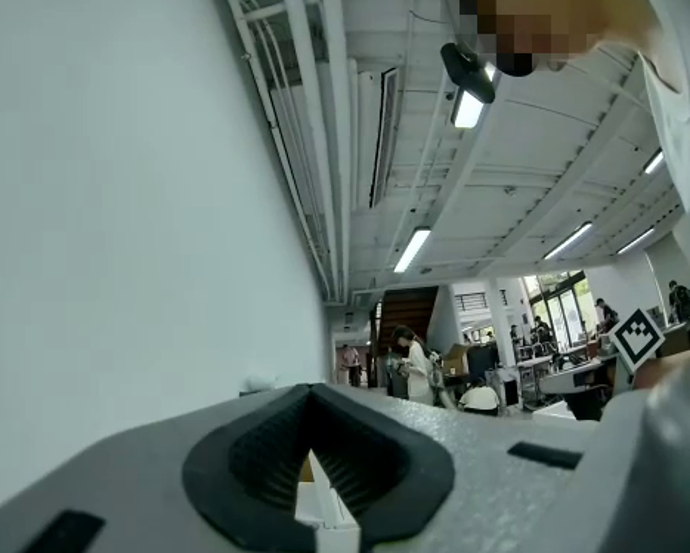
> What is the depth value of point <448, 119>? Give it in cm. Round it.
160 cm
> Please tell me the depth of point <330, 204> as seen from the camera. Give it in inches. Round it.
76 in
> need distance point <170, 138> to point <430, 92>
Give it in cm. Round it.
180 cm
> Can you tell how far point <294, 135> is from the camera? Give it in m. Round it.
1.33 m
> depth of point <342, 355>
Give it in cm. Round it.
557 cm
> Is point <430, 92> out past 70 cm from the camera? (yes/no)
yes
